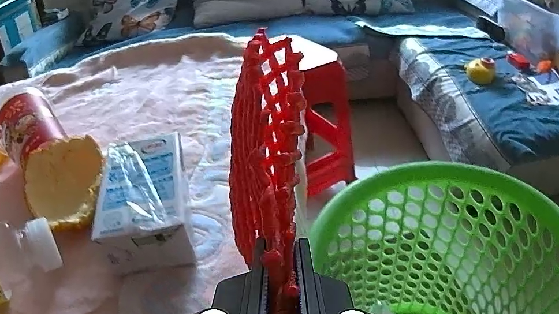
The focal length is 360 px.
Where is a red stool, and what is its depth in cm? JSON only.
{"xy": [324, 74], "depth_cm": 91.1}
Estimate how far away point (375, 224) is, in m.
0.351
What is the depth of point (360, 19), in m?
1.621
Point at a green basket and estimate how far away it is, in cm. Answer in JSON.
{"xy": [465, 251], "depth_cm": 36.7}
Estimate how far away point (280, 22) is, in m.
1.696
